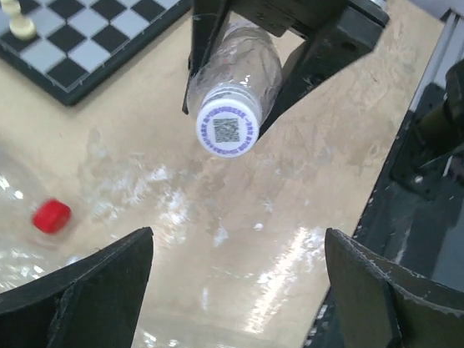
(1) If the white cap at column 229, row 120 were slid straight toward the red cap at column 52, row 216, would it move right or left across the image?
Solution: Left
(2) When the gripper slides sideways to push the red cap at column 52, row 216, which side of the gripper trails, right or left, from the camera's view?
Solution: Right
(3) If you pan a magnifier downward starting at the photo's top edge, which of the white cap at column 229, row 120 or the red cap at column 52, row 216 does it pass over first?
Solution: The white cap
